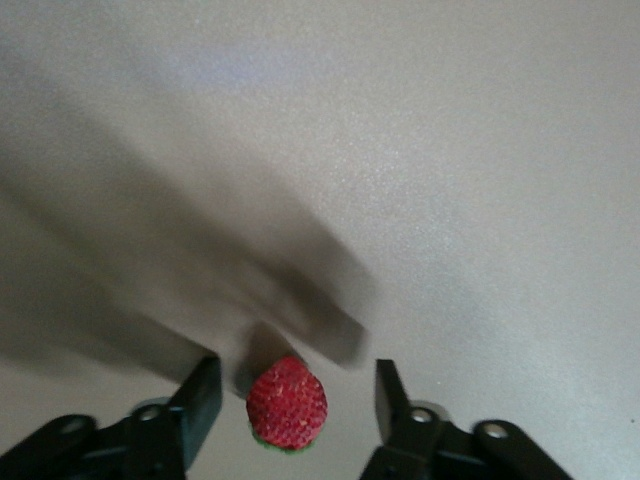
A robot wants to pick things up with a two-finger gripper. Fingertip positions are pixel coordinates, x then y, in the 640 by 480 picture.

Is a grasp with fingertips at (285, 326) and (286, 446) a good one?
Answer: Yes

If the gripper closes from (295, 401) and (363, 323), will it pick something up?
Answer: No

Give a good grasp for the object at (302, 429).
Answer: [[217, 404], [349, 379]]

